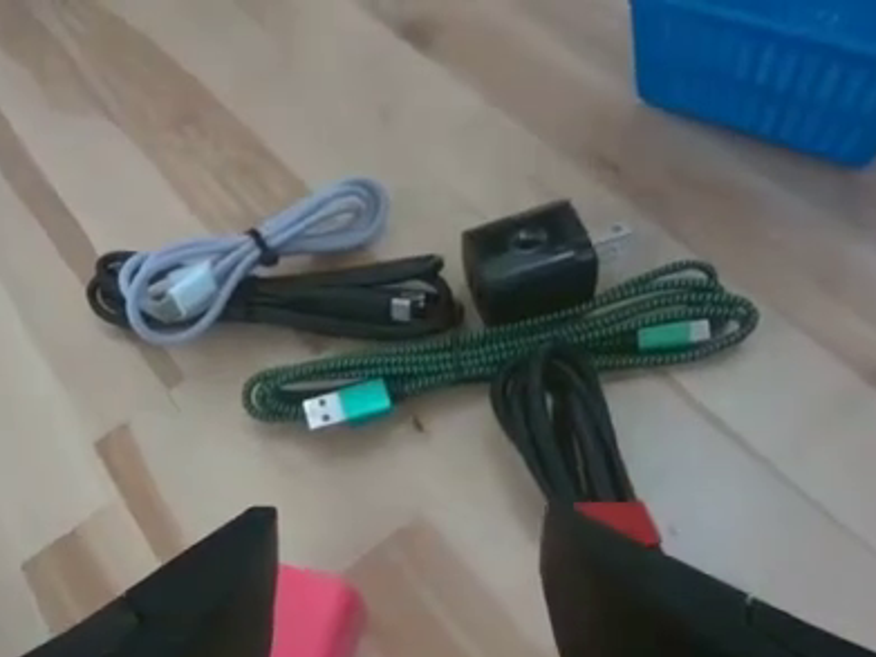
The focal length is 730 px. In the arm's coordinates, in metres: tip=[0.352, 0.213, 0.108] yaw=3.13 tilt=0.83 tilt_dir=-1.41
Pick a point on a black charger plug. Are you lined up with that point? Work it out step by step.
Black charger plug: at (532, 254)
Spot straight below the gripper: (453, 651)
Offset right in the picture ~ 0.036 m
Offset up in the picture ~ 0.122 m
Picture right, in the arm's axes = (cos(yaw), sin(yaw)) = (cos(3.13), sin(3.13)) = (-1.000, 0.012)
Picture up, in the arm's axes = (-sin(yaw), cos(yaw)) = (-0.012, -1.000)
Move = offset right * picture right + offset up * picture up = 0.036 * (-1.000, 0.012) + 0.122 * (-0.012, -1.000) = (-0.037, -0.122) m
New position = tip + move = (0.352, 0.213) + (-0.037, -0.122) = (0.315, 0.091) m
Distance to move = sqrt((-0.037)**2 + (-0.122)**2) = 0.127 m
Lined up (within 0.02 m)? 0.127 >= 0.02, so no
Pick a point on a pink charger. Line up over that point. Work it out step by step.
Pink charger: at (319, 602)
Spot straight below the gripper: (453, 651)
Offset right in the picture ~ -0.035 m
Offset up in the picture ~ 0.010 m
Picture right, in the arm's axes = (cos(yaw), sin(yaw)) = (cos(3.13), sin(3.13)) = (-1.000, 0.012)
Picture up, in the arm's axes = (-sin(yaw), cos(yaw)) = (-0.012, -1.000)
Move = offset right * picture right + offset up * picture up = -0.035 * (-1.000, 0.012) + 0.010 * (-0.012, -1.000) = (0.035, -0.010) m
New position = tip + move = (0.352, 0.213) + (0.035, -0.010) = (0.387, 0.203) m
Distance to move = sqrt(0.035**2 + (-0.010)**2) = 0.036 m
Lined up before the move (within 0.02 m)? 0.036 >= 0.02, so no
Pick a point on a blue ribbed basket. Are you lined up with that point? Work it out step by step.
Blue ribbed basket: at (812, 75)
Spot straight below the gripper: (453, 651)
Offset right in the picture ~ 0.133 m
Offset up in the picture ~ 0.175 m
Picture right, in the arm's axes = (cos(yaw), sin(yaw)) = (cos(3.13), sin(3.13)) = (-1.000, 0.012)
Picture up, in the arm's axes = (-sin(yaw), cos(yaw)) = (-0.012, -1.000)
Move = offset right * picture right + offset up * picture up = 0.133 * (-1.000, 0.012) + 0.175 * (-0.012, -1.000) = (-0.135, -0.173) m
New position = tip + move = (0.352, 0.213) + (-0.135, -0.173) = (0.217, 0.040) m
Distance to move = sqrt((-0.135)**2 + (-0.173)**2) = 0.219 m
Lined up (within 0.02 m)? 0.219 >= 0.02, so no
